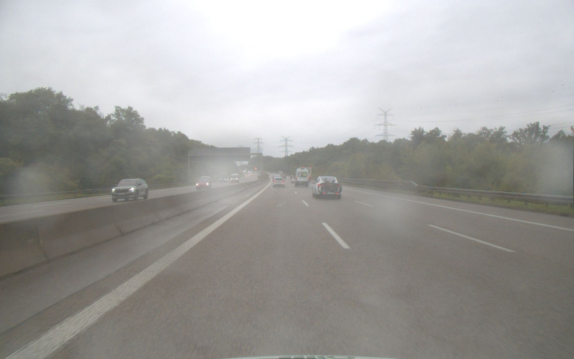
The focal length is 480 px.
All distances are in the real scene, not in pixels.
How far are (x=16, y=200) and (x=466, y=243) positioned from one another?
1553 inches

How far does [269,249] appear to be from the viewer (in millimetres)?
10127

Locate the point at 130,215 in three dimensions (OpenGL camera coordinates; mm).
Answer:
(-4584, -1047, -13727)

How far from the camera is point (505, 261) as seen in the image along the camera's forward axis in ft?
29.4

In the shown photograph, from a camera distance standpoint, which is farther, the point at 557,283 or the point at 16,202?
the point at 16,202

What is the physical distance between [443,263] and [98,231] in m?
7.75

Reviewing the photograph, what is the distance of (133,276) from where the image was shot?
7.47 m

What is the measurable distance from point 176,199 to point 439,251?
41.8 ft

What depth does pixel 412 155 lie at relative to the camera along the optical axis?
60.1 m

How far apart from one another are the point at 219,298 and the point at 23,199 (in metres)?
48.9

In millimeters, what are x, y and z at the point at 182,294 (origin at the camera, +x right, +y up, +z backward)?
(-1442, -1483, -6353)

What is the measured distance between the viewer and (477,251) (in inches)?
397

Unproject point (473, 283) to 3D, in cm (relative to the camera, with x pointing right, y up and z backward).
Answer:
(269, -150, -713)

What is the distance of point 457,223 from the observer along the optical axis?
1614 centimetres

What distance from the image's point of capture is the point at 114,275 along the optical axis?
748 cm

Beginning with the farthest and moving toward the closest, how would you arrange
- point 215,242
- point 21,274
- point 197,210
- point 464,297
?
1. point 197,210
2. point 215,242
3. point 21,274
4. point 464,297

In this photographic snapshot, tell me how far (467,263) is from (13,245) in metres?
7.73

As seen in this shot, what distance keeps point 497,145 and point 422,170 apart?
12.2 meters

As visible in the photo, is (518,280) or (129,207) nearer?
(518,280)

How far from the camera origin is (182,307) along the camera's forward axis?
575 centimetres

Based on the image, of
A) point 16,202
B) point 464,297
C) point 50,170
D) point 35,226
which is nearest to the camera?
point 464,297

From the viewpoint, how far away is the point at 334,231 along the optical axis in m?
13.9

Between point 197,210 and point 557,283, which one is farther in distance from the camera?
point 197,210
